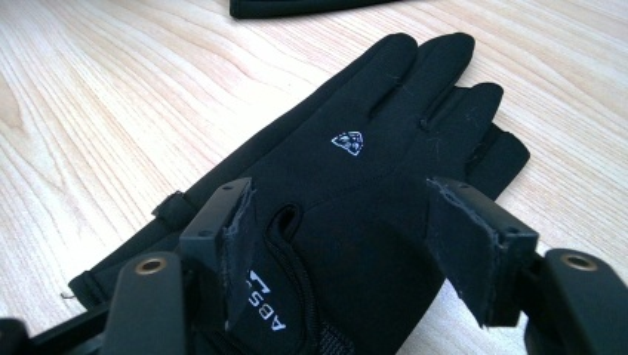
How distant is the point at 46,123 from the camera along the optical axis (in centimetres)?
16.8

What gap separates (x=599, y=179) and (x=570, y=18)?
0.408 ft

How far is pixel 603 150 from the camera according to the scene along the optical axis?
0.157m

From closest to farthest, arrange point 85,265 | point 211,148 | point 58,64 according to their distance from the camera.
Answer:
point 85,265
point 211,148
point 58,64

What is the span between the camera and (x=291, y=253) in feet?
0.335

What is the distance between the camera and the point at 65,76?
0.185 m

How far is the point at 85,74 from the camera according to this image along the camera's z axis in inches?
7.30

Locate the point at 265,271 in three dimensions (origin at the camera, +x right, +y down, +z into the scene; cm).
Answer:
(-1.5, 2.9, 9.9)

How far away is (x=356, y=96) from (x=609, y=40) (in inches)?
6.67

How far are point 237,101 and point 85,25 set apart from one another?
127mm

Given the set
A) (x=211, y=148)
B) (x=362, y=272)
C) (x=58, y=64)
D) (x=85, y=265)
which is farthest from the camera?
(x=58, y=64)

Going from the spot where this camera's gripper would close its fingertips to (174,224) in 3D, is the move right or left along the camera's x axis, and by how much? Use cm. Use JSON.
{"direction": "left", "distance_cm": 6.0}

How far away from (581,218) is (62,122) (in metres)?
0.255

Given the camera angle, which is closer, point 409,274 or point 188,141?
point 409,274

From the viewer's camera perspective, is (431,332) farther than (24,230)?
No

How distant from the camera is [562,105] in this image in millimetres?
171

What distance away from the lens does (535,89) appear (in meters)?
0.177

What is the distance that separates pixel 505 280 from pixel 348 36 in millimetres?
173

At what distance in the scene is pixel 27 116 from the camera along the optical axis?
0.170 m

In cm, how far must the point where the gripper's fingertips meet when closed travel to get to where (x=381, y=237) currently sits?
2.0

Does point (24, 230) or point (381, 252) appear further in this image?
point (24, 230)

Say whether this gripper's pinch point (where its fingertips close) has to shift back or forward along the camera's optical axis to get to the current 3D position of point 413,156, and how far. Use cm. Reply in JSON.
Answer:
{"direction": "forward", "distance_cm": 2.5}

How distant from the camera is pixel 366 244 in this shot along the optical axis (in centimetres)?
10.8

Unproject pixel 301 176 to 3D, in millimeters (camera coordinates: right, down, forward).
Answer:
(-5, 0, 126)

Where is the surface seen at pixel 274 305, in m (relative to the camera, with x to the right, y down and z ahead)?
(-0.011, 0.038, 0.094)

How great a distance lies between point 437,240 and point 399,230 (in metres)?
0.023

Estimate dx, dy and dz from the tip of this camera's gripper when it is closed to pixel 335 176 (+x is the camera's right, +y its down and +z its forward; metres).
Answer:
(0.000, -0.007, 0.016)
